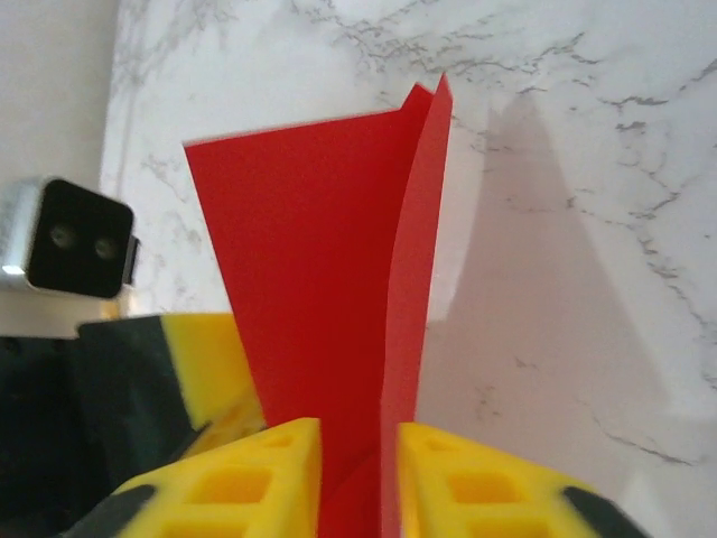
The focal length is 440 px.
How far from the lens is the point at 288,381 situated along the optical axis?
0.391 ft

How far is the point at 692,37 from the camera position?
11.1cm

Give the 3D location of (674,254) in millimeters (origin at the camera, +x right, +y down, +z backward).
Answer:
(81, -5, -111)

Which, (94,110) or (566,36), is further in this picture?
(94,110)

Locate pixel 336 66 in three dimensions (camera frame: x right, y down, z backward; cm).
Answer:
(-1.0, -9.9, -21.2)

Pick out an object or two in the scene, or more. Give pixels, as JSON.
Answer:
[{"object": "paper", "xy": [320, 280]}]

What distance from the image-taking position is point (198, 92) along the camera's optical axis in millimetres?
326

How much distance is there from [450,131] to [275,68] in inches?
5.41

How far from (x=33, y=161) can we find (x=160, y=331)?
0.54 meters

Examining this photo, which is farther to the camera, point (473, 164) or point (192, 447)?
point (473, 164)

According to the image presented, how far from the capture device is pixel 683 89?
0.367ft

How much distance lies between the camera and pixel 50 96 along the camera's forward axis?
1.728 feet

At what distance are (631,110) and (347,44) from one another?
0.441 ft

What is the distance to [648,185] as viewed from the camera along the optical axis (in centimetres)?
11.6

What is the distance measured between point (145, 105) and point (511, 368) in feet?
1.35

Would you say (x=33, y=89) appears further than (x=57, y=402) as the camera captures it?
Yes

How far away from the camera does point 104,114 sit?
22.12 inches

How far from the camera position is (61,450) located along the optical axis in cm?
13.5
